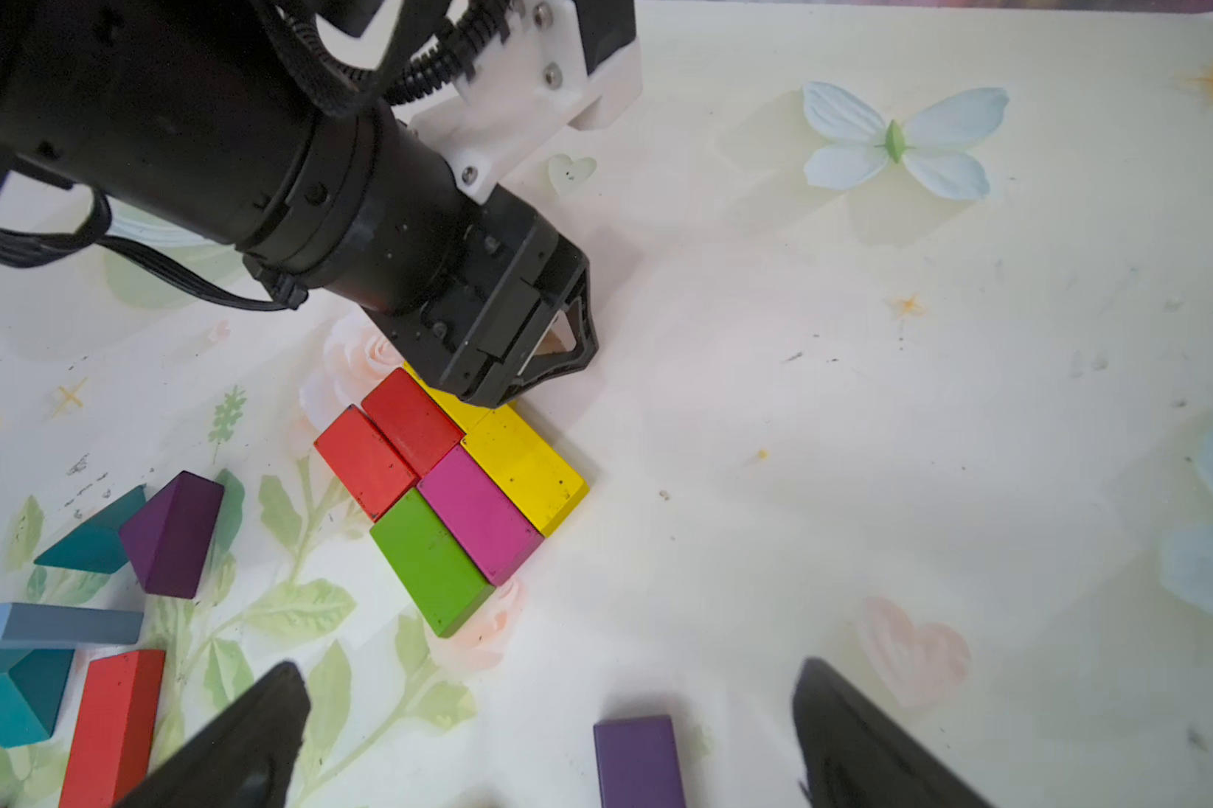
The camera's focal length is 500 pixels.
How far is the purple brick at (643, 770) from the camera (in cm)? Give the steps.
Real size ≈ 3.0 cm
Endpoints: (598, 775), (680, 766)
Size in the image = √((680 - 598)² + (775 - 766)²) = 82 px
Depth = focal length · real size / size in the image = 500 · 3.0 / 82 = 18.3 cm
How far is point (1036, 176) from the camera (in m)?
0.254
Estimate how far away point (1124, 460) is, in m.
0.198
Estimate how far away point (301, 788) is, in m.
0.214
